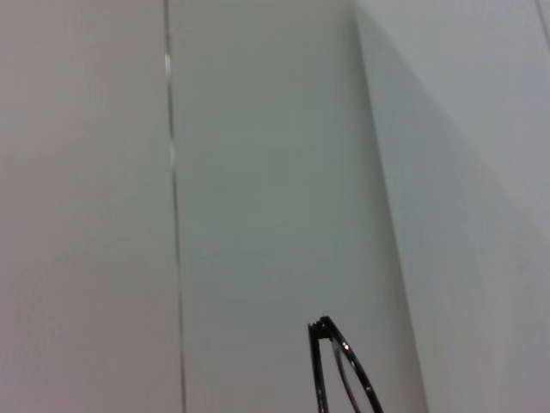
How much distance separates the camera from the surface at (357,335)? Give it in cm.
82.4 centimeters

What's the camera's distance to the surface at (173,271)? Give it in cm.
77.0 centimeters

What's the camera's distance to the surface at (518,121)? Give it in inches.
24.3 inches

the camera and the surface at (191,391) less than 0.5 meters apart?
no

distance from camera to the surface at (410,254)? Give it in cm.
84.7 centimeters

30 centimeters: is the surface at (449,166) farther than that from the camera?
yes

